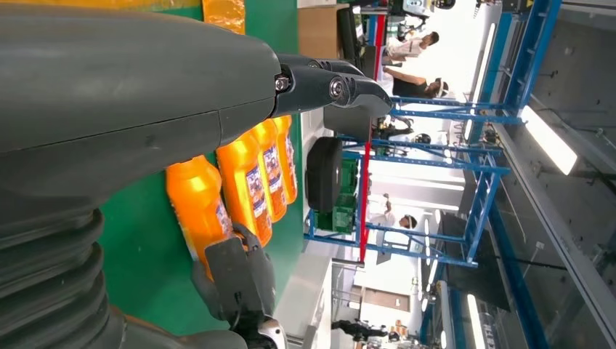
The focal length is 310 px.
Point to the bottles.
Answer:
(219, 204)

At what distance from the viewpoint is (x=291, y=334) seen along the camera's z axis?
1589 millimetres
